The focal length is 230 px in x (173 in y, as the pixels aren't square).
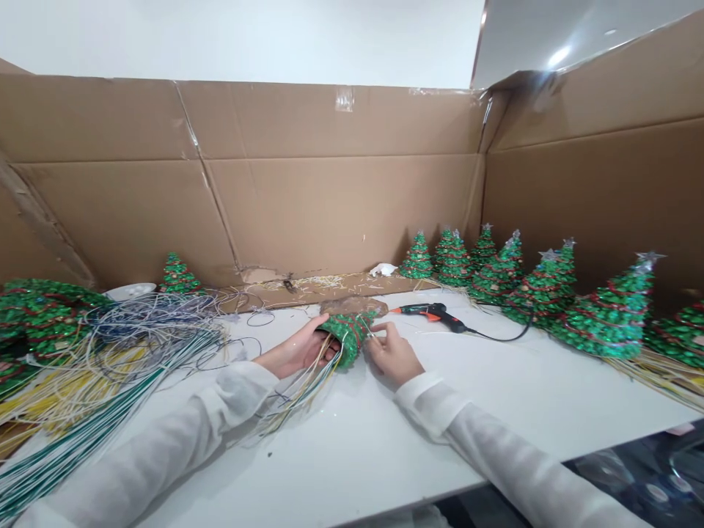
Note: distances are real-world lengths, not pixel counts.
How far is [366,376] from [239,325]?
12.00 inches

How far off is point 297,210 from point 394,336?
1.543 feet

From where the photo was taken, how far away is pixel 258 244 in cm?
63.1

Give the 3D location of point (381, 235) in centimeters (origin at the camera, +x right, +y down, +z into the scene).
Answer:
(8.9, -11.9, 71.9)

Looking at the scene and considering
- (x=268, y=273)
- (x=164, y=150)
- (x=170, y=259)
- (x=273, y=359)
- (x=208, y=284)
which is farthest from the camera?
(x=268, y=273)

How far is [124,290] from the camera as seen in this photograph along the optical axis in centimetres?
56.7

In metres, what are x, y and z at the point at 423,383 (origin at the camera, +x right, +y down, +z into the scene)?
(0.090, 0.202, 0.302)

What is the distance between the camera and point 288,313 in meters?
0.538

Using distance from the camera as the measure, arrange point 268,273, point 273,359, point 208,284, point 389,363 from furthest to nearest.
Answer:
1. point 268,273
2. point 208,284
3. point 389,363
4. point 273,359

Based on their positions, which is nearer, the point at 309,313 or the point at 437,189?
the point at 309,313

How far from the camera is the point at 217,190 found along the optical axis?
0.536 metres

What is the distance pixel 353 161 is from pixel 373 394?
64.3 centimetres

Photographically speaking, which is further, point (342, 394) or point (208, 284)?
point (208, 284)

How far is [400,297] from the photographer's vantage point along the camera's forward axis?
602 mm

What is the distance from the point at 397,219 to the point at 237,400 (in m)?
0.648

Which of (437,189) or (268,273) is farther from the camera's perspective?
(268,273)

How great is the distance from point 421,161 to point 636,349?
643 mm

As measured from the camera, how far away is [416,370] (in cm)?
32.1

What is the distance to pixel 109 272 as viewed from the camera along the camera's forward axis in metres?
0.572

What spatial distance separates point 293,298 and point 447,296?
0.396m

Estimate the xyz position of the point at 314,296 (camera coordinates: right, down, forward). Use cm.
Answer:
(-10.3, 11.3, 61.1)

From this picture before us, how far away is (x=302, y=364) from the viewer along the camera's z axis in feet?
1.146

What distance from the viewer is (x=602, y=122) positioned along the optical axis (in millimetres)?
465
